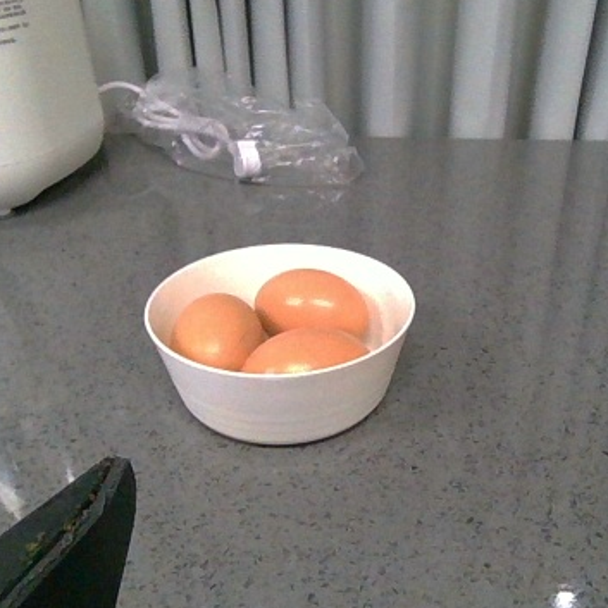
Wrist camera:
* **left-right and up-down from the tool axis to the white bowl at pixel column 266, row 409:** 40 mm left, 93 mm down
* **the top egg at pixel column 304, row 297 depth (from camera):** 324 mm
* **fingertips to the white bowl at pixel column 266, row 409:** 173 mm
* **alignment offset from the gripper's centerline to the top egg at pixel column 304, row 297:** 28 mm left, 80 mm down
